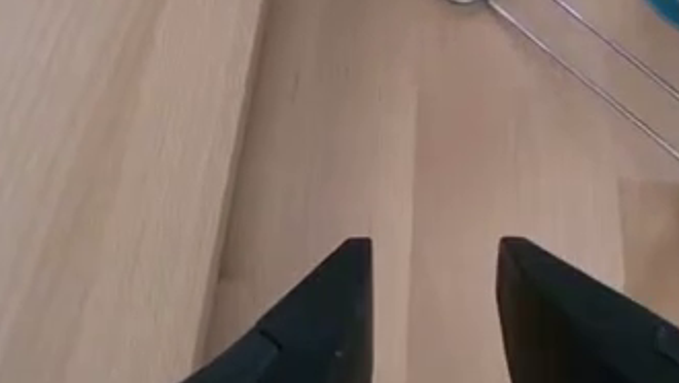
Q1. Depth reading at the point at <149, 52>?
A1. 278 millimeters.

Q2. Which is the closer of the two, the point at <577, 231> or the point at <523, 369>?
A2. The point at <523, 369>.

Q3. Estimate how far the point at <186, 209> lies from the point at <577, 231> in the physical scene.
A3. 167 millimeters.

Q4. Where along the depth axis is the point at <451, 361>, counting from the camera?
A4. 274 millimeters.

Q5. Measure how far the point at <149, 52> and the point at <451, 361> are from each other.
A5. 178 millimeters.

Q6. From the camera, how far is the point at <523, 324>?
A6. 91 millimeters.

